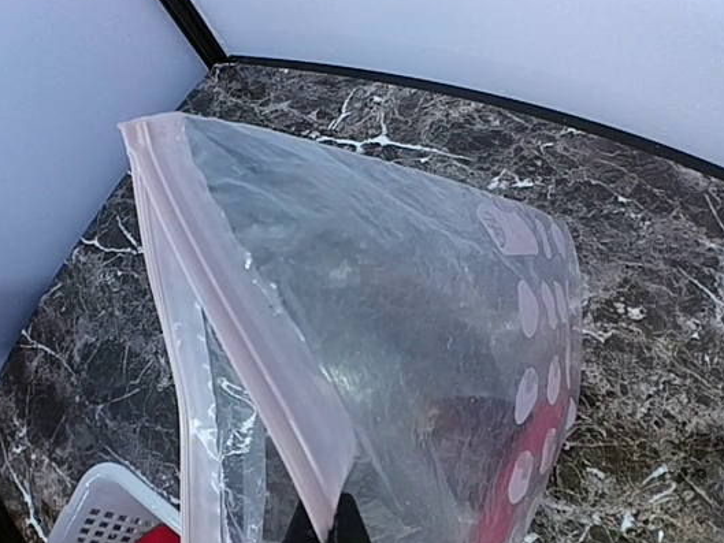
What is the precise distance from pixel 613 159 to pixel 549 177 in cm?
7.1

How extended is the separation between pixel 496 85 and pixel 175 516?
510 millimetres

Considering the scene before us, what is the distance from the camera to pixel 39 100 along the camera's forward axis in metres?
0.498

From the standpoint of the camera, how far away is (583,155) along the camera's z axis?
41.7 centimetres

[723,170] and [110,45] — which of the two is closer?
[723,170]

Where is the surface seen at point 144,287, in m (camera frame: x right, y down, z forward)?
(-0.249, 0.019, 0.498)

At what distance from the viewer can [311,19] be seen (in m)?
0.540

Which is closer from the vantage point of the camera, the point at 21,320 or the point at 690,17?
the point at 690,17

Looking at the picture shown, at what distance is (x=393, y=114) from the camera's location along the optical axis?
50.7 centimetres

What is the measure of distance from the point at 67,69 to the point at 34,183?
16.8cm

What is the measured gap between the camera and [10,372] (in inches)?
20.05

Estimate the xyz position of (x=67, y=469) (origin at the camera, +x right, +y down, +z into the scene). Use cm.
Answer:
(-32.3, 22.2, 41.6)

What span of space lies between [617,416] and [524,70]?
34.7 centimetres

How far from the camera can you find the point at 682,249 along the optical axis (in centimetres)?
34.8

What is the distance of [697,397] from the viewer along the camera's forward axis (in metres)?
0.295

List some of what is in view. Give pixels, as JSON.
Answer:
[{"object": "zip-top bag", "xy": [420, 302]}]

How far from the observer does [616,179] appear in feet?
1.298

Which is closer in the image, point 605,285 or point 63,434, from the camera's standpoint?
point 605,285
